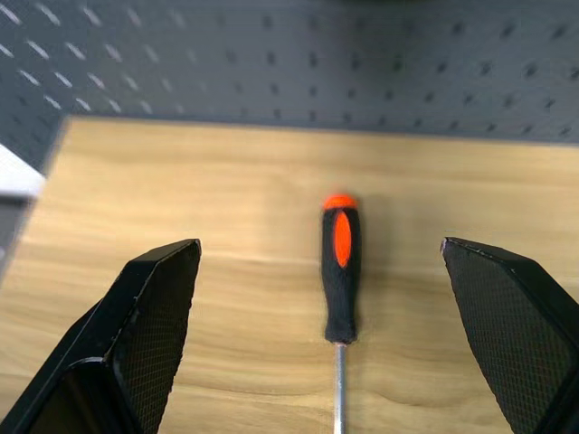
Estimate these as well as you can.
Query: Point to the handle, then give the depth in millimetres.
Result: (x=340, y=262), 221 millimetres
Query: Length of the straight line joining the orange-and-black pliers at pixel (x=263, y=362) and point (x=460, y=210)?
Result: I can't tell, because I don't see any orange-and-black pliers.
